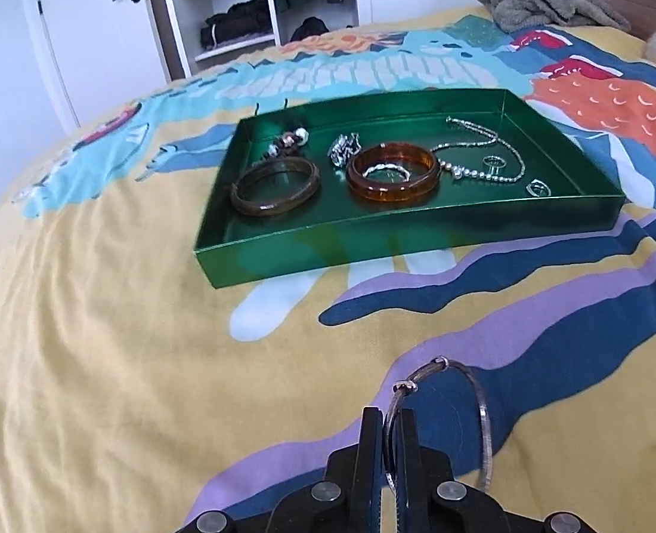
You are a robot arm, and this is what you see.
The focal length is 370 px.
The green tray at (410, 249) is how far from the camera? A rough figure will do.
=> 0.23 m
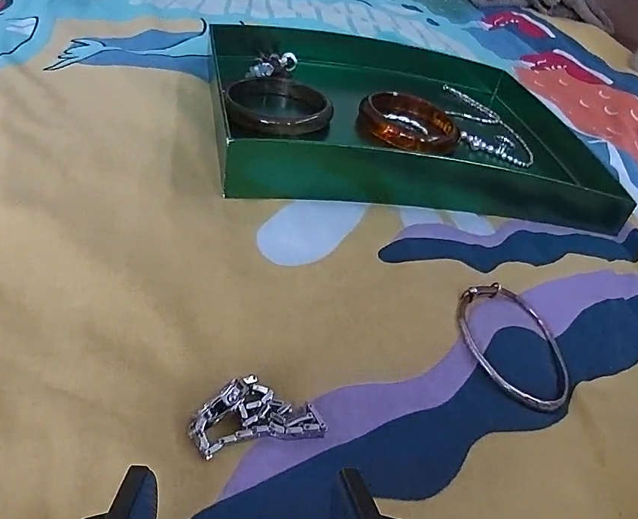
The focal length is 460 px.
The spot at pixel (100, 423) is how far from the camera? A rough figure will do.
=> 0.14 m
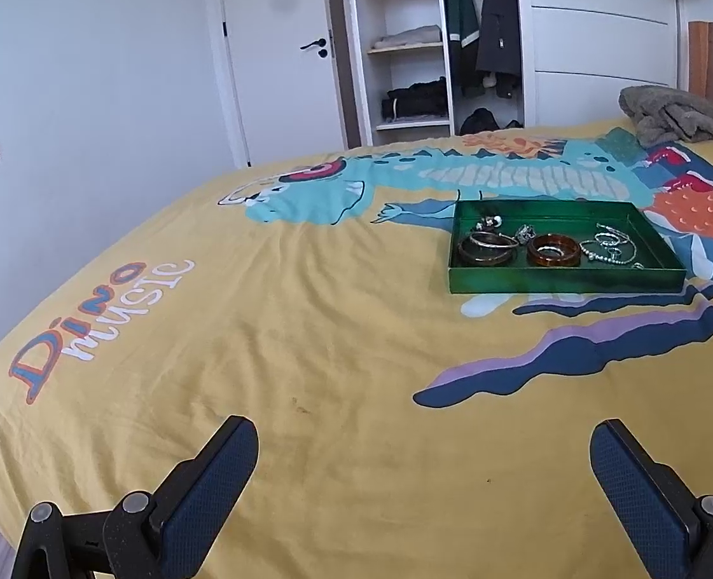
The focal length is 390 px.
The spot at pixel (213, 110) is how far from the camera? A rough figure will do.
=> 2.33 m
